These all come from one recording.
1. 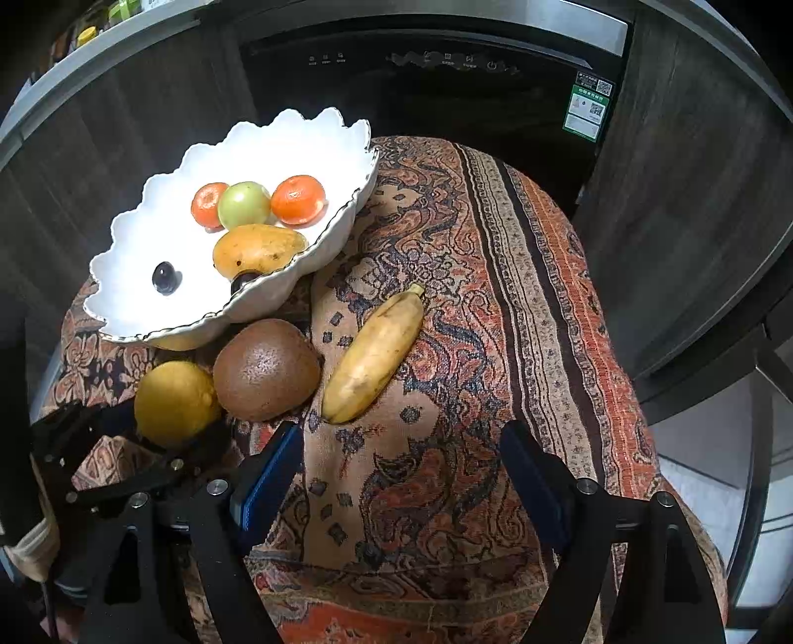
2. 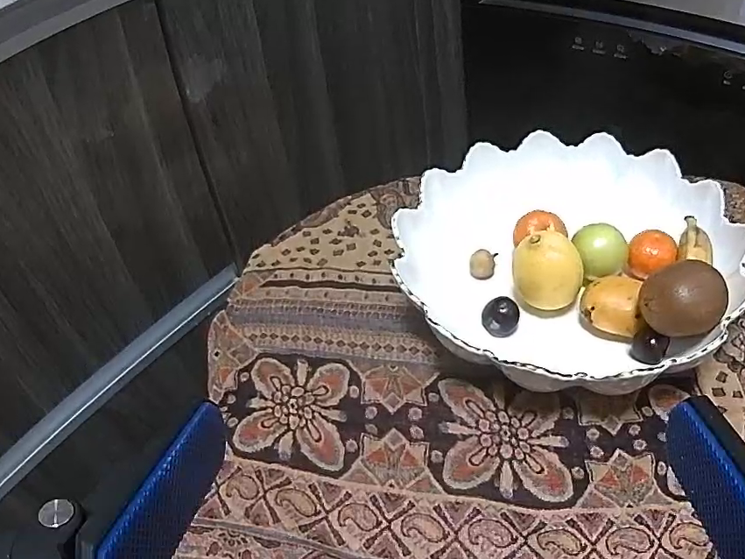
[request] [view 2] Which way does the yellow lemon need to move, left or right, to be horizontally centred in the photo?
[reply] Left.
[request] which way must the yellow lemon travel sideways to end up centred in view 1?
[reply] Right.
